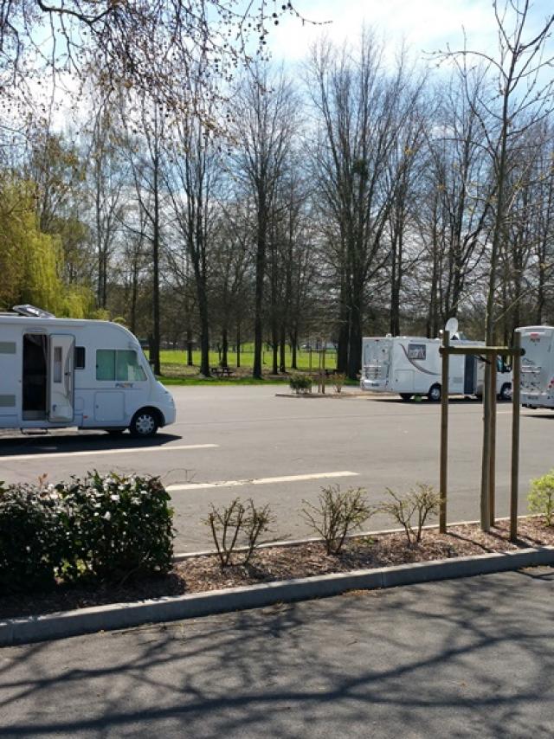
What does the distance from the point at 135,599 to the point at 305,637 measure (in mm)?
1292

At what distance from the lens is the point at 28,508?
569cm

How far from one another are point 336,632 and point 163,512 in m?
1.61

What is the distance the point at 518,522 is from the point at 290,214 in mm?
43543

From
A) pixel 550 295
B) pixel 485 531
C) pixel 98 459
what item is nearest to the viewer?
pixel 485 531

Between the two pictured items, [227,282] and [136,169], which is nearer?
[136,169]

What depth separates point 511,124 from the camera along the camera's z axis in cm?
838

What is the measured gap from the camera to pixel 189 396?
31578 millimetres

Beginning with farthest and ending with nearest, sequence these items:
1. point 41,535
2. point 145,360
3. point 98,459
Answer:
point 145,360
point 98,459
point 41,535

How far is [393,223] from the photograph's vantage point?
51.0 m

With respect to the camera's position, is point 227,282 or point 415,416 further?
point 227,282

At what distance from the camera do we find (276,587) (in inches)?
235

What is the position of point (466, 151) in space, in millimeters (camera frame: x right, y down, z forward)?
(3132, -3605, 13406)

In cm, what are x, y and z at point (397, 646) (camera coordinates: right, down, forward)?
(75, 173, 504)

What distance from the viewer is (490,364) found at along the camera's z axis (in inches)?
309

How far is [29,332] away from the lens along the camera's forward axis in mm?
16172

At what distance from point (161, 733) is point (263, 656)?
1.10 metres

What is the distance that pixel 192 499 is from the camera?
33.3 ft

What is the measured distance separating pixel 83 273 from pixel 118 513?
47.1 metres

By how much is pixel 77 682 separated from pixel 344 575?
2496 millimetres

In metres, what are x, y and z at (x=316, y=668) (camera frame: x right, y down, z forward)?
(0.23, 1.72, 4.66)

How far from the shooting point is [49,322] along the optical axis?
645 inches
